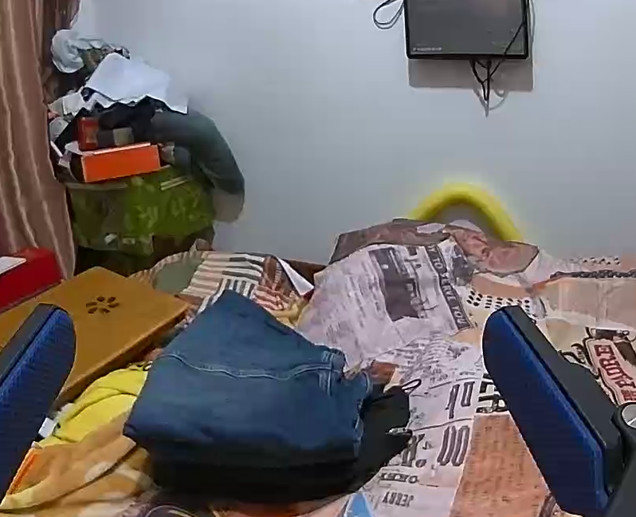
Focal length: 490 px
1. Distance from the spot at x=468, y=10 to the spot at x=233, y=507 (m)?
1.39 meters
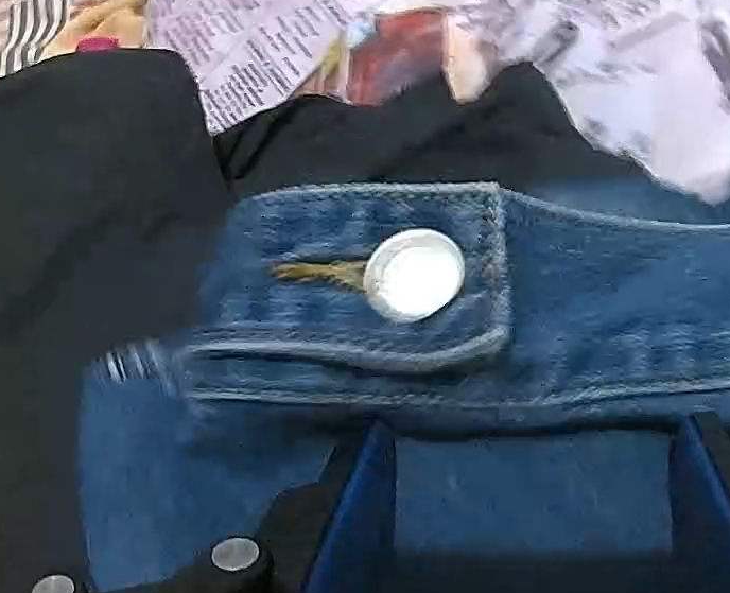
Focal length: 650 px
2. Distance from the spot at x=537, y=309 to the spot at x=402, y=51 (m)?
0.23 meters
